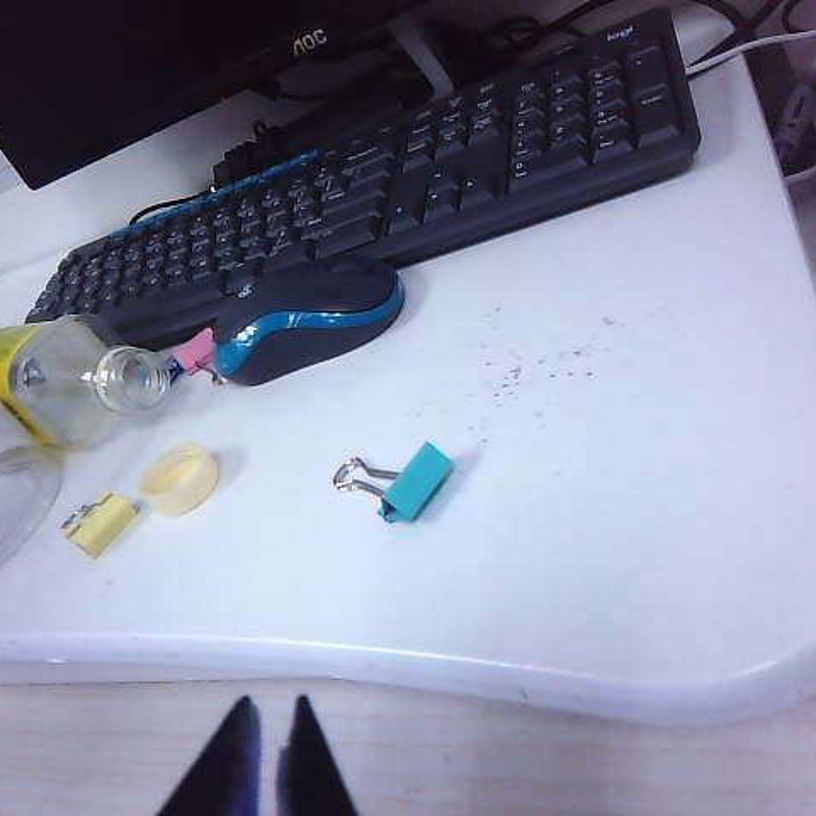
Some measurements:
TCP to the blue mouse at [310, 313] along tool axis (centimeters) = 25.1
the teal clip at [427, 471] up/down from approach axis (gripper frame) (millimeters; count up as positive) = -66
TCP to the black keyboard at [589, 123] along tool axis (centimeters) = 31.6
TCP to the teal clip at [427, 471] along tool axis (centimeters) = 13.9
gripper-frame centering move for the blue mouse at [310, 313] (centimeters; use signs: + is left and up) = 1.5, -6.3
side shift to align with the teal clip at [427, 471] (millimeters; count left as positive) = -30
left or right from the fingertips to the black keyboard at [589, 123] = right
